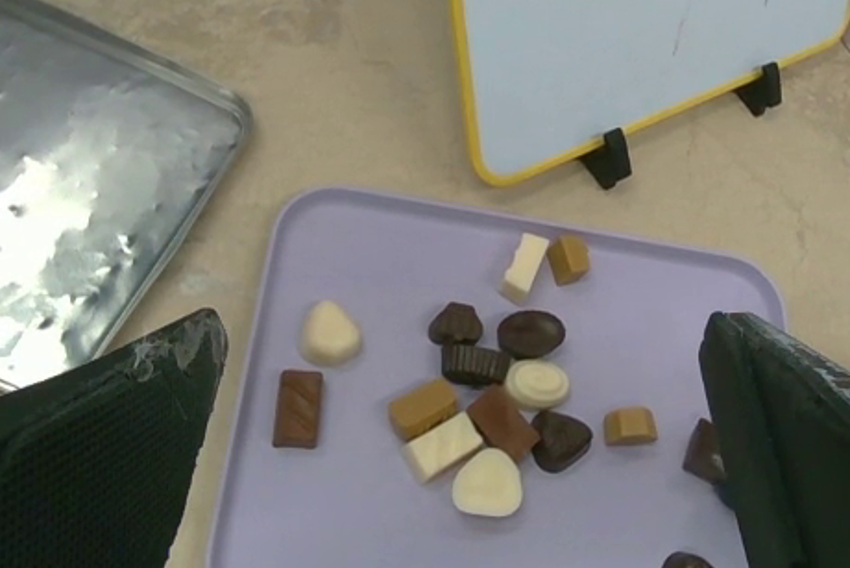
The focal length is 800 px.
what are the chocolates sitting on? The chocolates are sitting on a light purple tray.
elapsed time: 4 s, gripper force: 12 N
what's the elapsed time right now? The elapsed time is 4 s.
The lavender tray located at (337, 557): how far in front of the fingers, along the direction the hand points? 3.9 centimetres.
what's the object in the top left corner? It's a shiny silver metal tray.
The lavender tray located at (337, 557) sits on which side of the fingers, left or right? Left.
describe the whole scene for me Assorted white, caramel-coloured, brown and dark chocolates are spread over a light purple tray, with a cluster near the middle. A shiny metal tray and a yellow-edged board with black clips lie nearby on a beige surface. Two dark gripper fingers come in from the left and right sides.
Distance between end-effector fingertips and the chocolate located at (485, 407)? 26.0 centimetres.
